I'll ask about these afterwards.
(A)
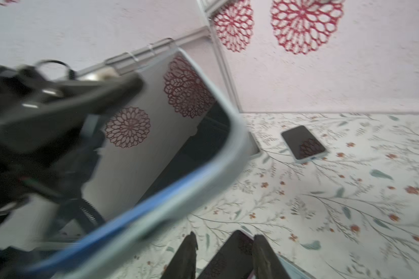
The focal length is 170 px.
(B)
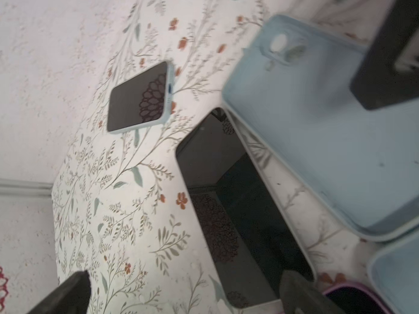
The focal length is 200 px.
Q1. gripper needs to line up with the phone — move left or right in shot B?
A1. left

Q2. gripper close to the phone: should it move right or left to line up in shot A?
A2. right

